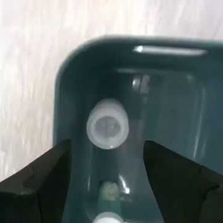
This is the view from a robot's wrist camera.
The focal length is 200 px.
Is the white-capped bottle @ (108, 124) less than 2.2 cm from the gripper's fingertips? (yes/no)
no

